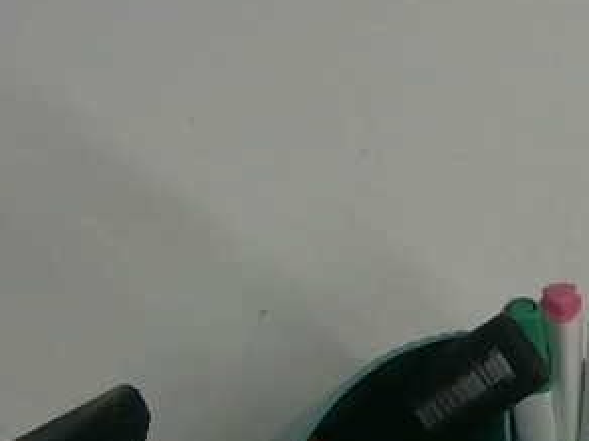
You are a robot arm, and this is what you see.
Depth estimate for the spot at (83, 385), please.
29.2 cm.
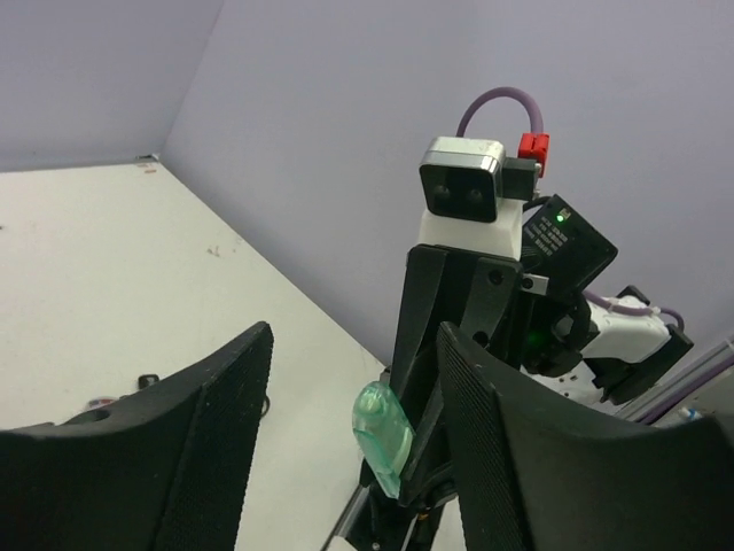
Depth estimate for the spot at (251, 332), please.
13.5 cm.
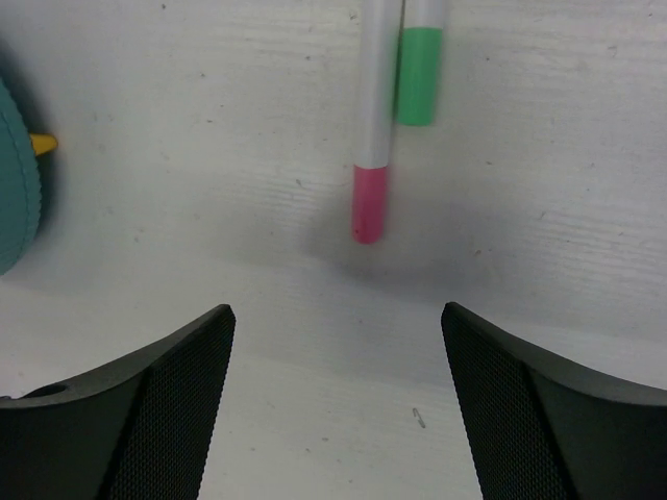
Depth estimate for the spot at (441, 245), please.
16.2 cm.
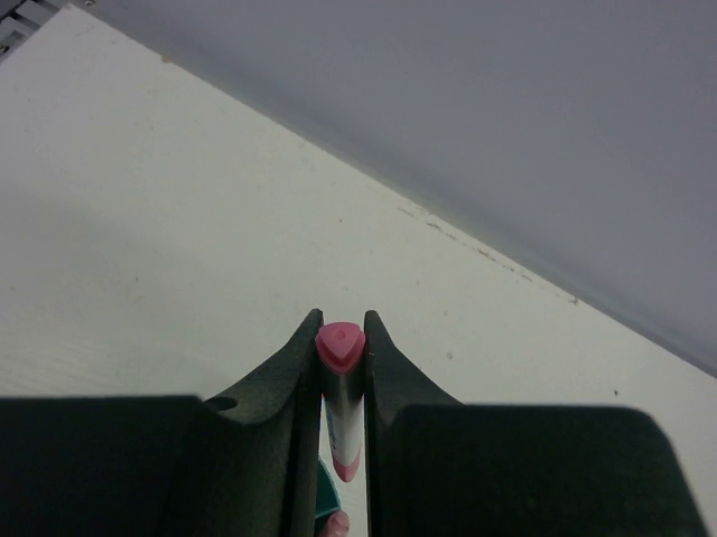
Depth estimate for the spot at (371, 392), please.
8.6 cm.
